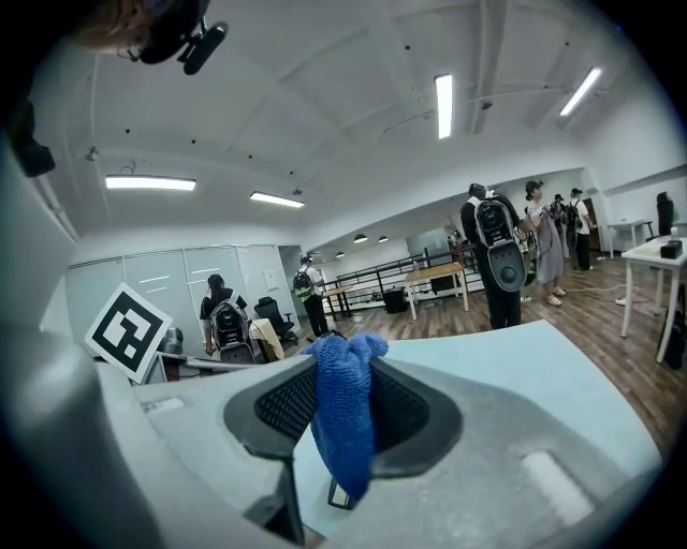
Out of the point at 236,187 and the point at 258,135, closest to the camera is the point at 258,135.
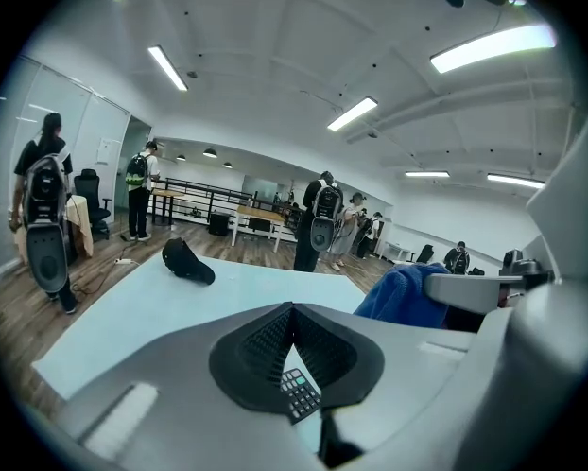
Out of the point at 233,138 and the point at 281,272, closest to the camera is the point at 281,272.
